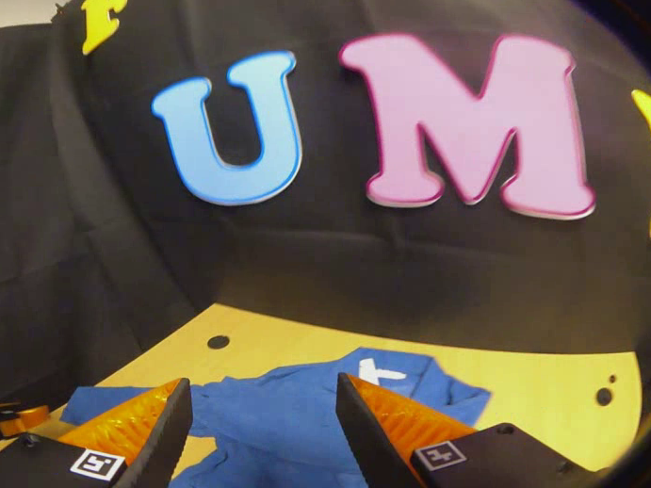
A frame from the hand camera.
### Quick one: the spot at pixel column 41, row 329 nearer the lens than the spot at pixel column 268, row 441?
no

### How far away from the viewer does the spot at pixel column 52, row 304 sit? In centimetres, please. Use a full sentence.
In this image, the depth of the spot at pixel column 52, row 304 is roughly 61.4 cm.

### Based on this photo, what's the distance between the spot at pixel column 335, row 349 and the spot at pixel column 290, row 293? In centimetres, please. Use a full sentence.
Going straight from the spot at pixel column 335, row 349 to the spot at pixel column 290, row 293 covers 17.6 cm.

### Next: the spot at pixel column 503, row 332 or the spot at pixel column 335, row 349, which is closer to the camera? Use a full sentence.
For the spot at pixel column 503, row 332 versus the spot at pixel column 335, row 349, closer to the camera is the spot at pixel column 503, row 332.

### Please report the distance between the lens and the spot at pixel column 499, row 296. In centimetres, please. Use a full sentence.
The image puts the spot at pixel column 499, row 296 at a depth of 47.8 cm.

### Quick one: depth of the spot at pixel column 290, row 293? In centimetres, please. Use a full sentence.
The distance between the lens and the spot at pixel column 290, row 293 is 67.4 cm.

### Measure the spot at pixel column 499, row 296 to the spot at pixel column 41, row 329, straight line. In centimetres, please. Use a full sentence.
The spot at pixel column 41, row 329 lies at a distance from the spot at pixel column 499, row 296 of about 122.3 cm.

